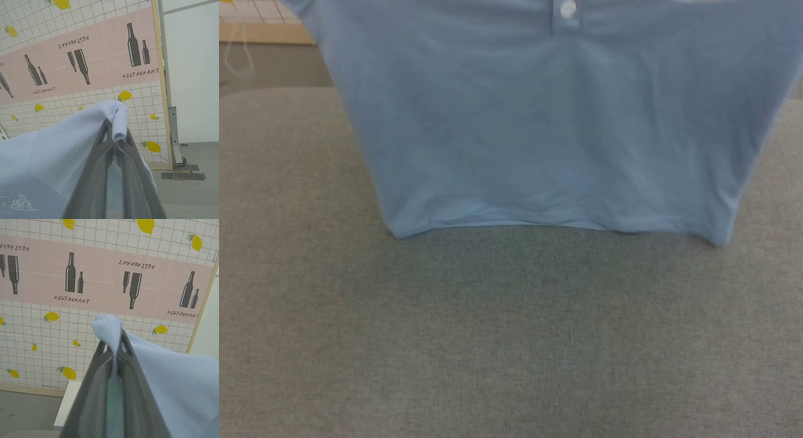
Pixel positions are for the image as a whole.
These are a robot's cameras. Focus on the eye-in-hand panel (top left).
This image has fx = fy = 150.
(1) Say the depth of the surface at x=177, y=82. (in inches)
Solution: 34.5
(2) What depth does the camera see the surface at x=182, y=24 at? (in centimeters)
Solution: 74.3
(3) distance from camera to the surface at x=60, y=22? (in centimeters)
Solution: 71.3
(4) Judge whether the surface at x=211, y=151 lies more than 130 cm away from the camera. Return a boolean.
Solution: false
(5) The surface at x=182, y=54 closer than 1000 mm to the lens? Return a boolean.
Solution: true
